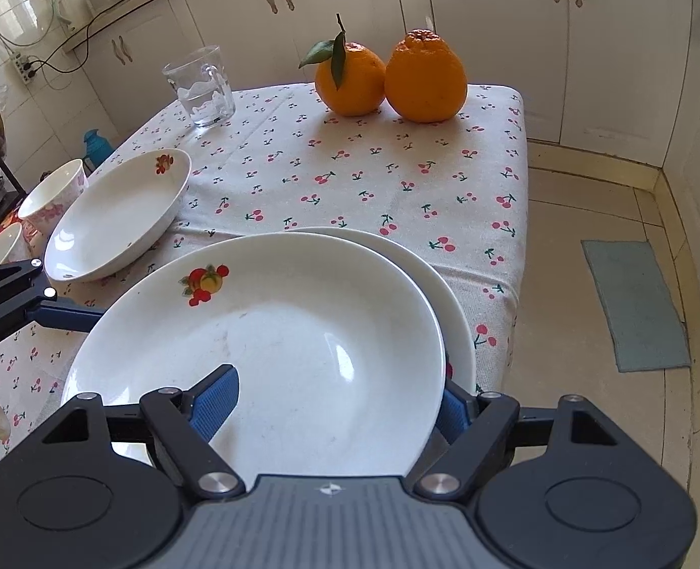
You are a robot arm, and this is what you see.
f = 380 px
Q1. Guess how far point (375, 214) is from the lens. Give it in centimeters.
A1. 26.9 cm or so.

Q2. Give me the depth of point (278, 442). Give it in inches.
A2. That's 5.5 in.

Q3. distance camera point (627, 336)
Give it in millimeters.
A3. Looks like 686 mm.

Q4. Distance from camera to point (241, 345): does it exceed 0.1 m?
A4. Yes

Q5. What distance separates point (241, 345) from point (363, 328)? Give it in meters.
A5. Roughly 0.061 m in a straight line.

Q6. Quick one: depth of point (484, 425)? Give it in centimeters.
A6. Looks like 7.9 cm.

